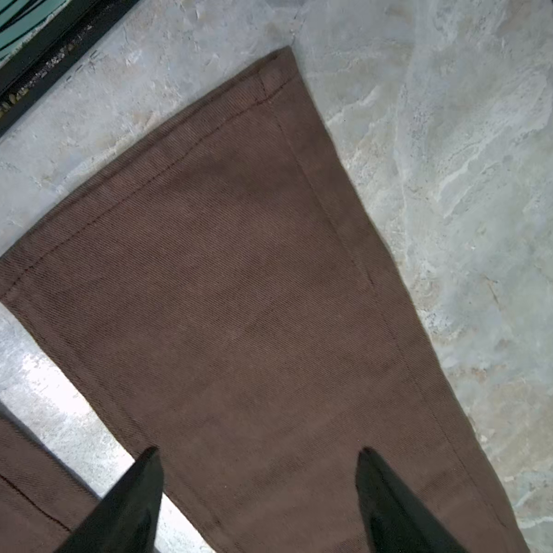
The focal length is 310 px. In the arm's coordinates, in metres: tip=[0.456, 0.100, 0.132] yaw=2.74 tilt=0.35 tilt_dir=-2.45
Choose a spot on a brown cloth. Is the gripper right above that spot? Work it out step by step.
Brown cloth: pixel (205, 286)
Going straight down, the gripper lands at: (226, 335)
Offset right in the image ~ -0.012 m
Offset up in the image ~ 0.032 m
Image right, in the arm's axes = (cos(yaw), sin(yaw)) = (cos(2.74), sin(2.74)) = (-0.920, 0.391)
Image up, in the arm's axes = (-sin(yaw), cos(yaw)) = (-0.391, -0.920)
Move = offset right * image right + offset up * image up = -0.012 * (-0.920, 0.391) + 0.032 * (-0.391, -0.920) = (-0.001, -0.034) m
New position = tip + move = (0.456, 0.100) + (-0.001, -0.034) = (0.455, 0.066) m
Distance to move = sqrt((-0.001)**2 + (-0.034)**2) = 0.034 m
Lined up (within 0.02 m)? 0.034 >= 0.02, so no
